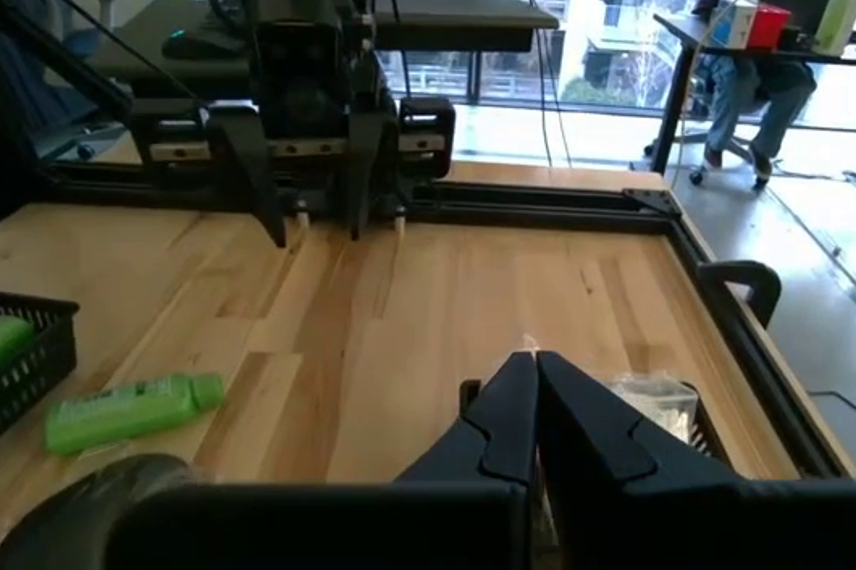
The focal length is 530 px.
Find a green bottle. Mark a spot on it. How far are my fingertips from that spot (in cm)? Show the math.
Where the fingertips would meet: at (543, 369), depth ≈ 10.9 cm
Green bottle: at (138, 409), depth ≈ 33.7 cm
Ahead = object depth - fingertip depth = 33.7 - 10.9 = 22.8 cm
Right of the fingertips ≈ -24.0 cm
Down from the fingertips ≈ 6.5 cm
Distance = √(ahead² + right² + down²) = √(22.8² + (-24.0)² + 6.5²) = 33.7 cm
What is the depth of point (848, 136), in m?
3.413
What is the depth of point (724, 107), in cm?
265.8
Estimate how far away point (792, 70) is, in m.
2.457
